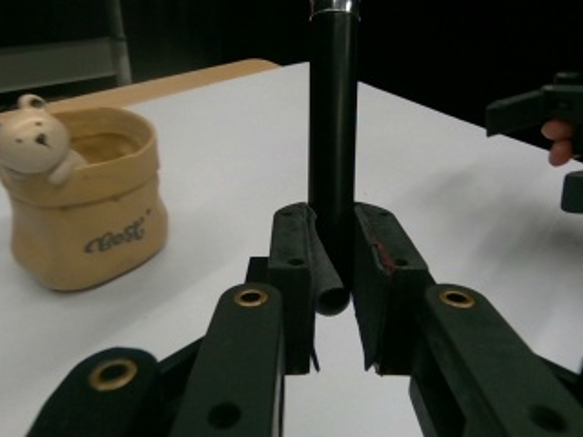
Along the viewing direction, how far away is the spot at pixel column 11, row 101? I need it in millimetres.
1615 millimetres
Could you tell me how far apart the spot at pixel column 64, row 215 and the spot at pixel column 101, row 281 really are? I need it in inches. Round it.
2 inches
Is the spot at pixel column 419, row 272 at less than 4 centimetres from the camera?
nope
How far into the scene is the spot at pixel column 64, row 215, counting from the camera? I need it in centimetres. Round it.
19 centimetres
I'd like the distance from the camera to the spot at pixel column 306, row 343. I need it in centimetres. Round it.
7 centimetres
